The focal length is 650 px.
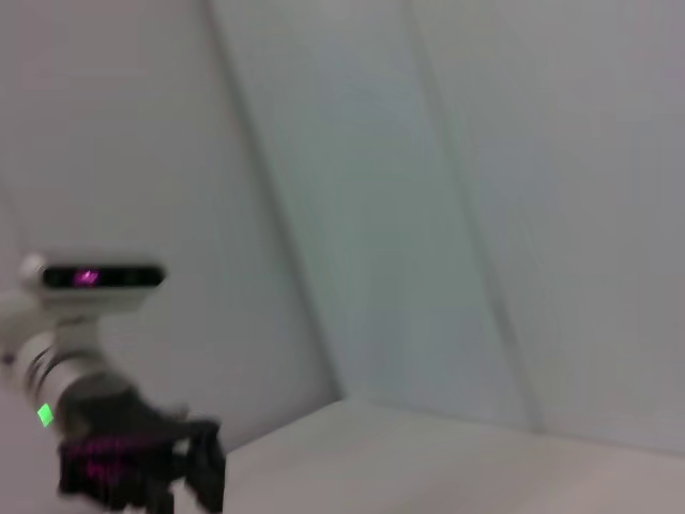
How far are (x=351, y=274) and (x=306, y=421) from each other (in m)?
0.245

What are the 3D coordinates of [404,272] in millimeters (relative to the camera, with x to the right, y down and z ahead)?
(73, 19, 874)

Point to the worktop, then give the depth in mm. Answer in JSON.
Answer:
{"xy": [428, 462], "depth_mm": 754}

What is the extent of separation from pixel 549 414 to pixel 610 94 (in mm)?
367

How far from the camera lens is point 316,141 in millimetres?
923

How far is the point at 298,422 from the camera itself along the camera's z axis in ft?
3.337

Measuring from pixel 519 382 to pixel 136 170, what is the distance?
0.592 meters

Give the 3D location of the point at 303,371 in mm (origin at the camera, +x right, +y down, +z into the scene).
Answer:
(-77, 187, 1079)

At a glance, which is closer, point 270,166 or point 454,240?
point 454,240

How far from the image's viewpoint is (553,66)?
0.618m

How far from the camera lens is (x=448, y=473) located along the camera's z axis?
2.335 ft

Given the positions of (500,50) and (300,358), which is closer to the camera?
(500,50)

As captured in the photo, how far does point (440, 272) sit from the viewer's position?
2.696ft

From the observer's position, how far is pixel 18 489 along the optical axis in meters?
0.817

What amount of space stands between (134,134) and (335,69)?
30.4 cm

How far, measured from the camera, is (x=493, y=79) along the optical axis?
0.671 meters

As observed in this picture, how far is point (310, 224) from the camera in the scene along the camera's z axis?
3.300ft

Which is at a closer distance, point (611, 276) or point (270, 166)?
point (611, 276)
